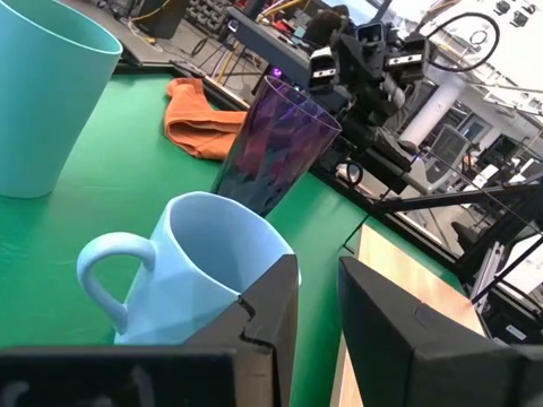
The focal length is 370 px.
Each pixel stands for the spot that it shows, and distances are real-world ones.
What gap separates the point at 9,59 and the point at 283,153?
0.701 feet

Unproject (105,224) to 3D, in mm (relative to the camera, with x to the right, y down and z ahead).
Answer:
(-138, 18, 310)

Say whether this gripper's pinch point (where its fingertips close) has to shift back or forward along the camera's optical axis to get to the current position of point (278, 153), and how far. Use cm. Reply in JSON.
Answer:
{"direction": "forward", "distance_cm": 24.1}

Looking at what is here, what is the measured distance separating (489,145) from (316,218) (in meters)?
3.335

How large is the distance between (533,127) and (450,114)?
2.208 feet

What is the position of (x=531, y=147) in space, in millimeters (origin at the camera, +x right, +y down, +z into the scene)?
(2256, -486, 3067)

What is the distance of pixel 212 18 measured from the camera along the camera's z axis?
3.312m

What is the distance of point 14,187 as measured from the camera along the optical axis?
0.276 metres

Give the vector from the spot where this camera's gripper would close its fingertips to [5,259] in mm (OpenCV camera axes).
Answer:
(-184, 16, 129)

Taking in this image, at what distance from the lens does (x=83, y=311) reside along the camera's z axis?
0.775ft

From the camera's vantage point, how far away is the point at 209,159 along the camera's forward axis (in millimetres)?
512

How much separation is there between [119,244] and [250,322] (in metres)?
0.114

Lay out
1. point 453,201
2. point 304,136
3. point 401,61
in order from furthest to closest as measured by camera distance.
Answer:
point 453,201 > point 401,61 > point 304,136

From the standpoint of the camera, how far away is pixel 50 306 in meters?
0.229

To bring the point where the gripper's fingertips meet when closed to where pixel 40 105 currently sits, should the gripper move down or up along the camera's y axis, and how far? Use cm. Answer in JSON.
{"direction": "up", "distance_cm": 8.5}

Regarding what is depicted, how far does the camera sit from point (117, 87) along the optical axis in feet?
1.753

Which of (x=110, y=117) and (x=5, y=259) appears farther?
(x=110, y=117)

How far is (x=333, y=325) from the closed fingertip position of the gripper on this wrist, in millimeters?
261

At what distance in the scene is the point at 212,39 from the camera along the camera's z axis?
3.353 meters

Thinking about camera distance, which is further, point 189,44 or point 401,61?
point 189,44

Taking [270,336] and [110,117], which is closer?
[270,336]

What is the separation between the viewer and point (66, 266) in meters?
0.257

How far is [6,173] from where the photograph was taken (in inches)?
10.39

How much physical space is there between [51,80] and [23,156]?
6.4 cm

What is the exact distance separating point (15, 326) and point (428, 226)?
69.1 cm

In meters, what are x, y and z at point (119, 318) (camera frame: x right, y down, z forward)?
(-0.074, 0.056, 0.180)

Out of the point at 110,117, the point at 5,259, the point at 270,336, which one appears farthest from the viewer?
the point at 110,117
